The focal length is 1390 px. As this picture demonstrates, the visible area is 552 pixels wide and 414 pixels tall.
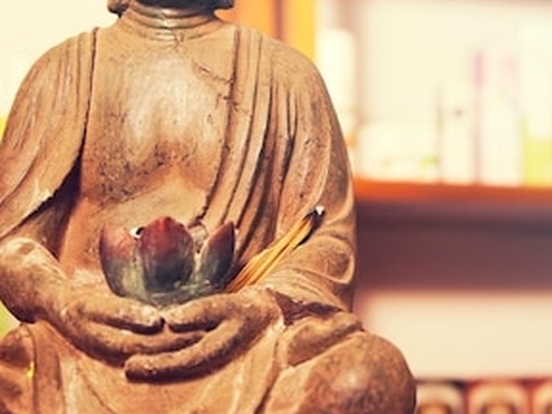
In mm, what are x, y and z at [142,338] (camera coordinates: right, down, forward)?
(-113, 111, 1199)

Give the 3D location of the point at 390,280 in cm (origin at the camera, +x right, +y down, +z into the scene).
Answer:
(19, 12, 232)

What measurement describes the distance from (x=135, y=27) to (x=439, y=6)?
108 cm

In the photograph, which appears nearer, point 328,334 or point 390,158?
point 328,334

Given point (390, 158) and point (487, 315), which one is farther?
point (487, 315)

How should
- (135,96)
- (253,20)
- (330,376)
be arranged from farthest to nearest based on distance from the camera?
(253,20) → (135,96) → (330,376)

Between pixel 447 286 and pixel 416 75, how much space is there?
1.20 feet

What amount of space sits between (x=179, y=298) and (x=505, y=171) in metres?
0.93

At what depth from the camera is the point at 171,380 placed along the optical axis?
3.92 feet

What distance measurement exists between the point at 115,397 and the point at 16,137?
34cm

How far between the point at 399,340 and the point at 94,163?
1.04 metres

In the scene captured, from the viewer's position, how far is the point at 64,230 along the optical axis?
1392mm

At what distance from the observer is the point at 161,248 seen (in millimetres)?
1219

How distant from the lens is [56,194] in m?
1.37

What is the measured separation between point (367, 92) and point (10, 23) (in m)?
0.60

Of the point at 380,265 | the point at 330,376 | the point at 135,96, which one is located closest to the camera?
the point at 330,376

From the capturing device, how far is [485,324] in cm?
238

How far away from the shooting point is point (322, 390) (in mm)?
1160

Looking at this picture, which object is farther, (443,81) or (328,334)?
(443,81)

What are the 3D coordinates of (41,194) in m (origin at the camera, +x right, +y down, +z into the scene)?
(-0.23, -0.01, 1.36)

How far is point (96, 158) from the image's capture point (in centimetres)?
138

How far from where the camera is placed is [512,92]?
208 centimetres

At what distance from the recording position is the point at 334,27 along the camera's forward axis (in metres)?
2.32
